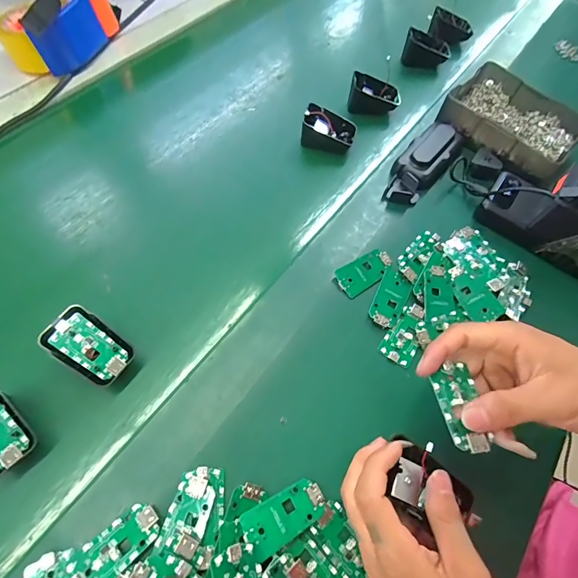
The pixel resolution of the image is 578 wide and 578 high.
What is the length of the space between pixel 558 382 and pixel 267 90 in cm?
50.2

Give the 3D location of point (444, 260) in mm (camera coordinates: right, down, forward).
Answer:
(166, -30, 395)

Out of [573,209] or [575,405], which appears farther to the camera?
[573,209]

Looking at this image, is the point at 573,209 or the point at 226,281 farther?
the point at 226,281

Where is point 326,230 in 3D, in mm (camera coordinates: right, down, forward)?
(42, -66, 417)

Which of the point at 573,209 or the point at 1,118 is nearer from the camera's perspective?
the point at 573,209

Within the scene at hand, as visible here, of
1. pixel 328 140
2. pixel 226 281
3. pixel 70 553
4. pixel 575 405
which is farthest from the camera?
pixel 226 281

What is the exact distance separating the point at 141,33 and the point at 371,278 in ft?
1.92

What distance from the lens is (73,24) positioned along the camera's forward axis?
1.661 feet

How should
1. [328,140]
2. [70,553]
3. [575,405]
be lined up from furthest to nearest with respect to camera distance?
1. [328,140]
2. [70,553]
3. [575,405]

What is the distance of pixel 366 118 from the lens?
51.5cm

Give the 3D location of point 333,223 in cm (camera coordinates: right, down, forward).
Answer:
(5.1, -7.5, 42.2)

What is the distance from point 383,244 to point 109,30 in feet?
1.70

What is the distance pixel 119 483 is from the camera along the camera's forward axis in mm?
285

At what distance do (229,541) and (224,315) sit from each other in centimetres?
18.6

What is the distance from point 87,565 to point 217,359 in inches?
6.51

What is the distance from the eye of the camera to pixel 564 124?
1.600ft

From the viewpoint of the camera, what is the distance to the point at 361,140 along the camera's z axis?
49.6 centimetres

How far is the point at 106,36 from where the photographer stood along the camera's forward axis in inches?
21.39

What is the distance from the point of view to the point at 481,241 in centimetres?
41.0

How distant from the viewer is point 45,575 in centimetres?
25.3

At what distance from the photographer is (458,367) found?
0.923 feet

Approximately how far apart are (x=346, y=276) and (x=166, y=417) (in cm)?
21.1
